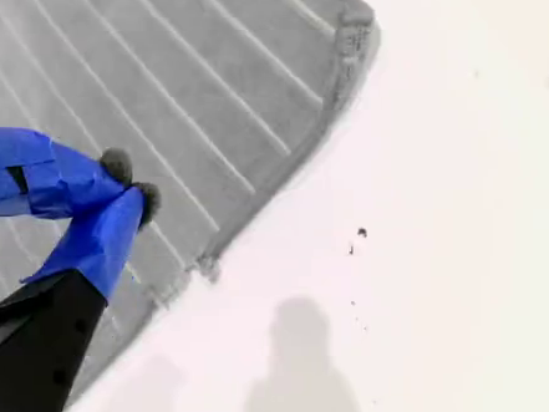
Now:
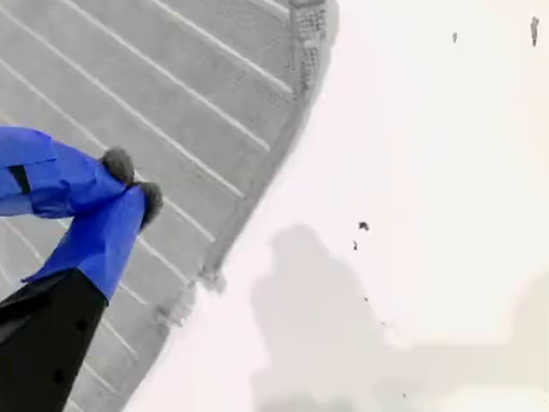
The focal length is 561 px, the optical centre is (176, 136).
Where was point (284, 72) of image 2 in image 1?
[319, 84]
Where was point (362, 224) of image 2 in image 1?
[362, 231]
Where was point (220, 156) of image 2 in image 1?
[243, 151]
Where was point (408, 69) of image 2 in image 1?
[435, 98]
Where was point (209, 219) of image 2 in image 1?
[219, 209]
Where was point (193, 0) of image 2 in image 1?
[250, 8]
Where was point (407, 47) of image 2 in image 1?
[437, 79]
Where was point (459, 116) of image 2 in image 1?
[474, 148]
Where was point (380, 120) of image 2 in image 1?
[399, 140]
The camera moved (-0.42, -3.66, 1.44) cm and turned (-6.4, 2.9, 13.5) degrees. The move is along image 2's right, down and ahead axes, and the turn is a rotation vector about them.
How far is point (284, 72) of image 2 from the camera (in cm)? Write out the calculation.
Same point in image 1: (319, 84)
Lens distortion: small
With the camera's turn undone = (319, 84) rotated by (6.4, -2.9, -13.5) degrees = (268, -8)
Shift in y = -8 − 72 = -80 px
Pixels from centre = -8 − 136 = -144 px
Depth = (focal length × move down − pixels from centre × move ahead) ÷ shift = (561 × (-3.66) − (-144) × 1.44) ÷ (-80) = (-2053.26 − (-207.36)) ÷ (-80) = -1845.9 ÷ (-80) = 23.1 cm
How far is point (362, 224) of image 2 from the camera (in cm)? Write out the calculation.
Same point in image 1: (362, 231)
Lens distortion: small
With the camera's turn undone = (362, 231) rotated by (6.4, -2.9, -13.5) degrees = (339, 126)
Shift in y = 126 − 224 = -98 px
Pixels from centre = 126 − 136 = -10 px
Depth = (focal length × move down − pixels from centre × move ahead) ÷ shift = (561 × (-3.66) − (-10) × 1.44) ÷ (-98) = (-2053.26 − (-14.4)) ÷ (-98) = -2038.86 ÷ (-98) = 20.8 cm
